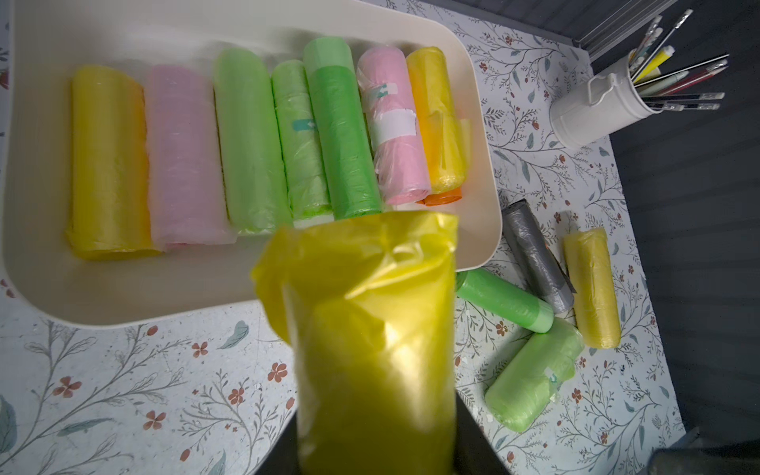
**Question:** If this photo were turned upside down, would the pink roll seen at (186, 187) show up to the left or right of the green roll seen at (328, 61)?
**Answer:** right

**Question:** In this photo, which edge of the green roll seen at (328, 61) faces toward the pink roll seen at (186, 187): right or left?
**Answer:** left

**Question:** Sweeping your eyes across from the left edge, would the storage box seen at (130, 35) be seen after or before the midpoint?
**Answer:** before

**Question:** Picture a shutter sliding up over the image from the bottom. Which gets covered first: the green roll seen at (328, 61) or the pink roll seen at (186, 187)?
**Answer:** the pink roll

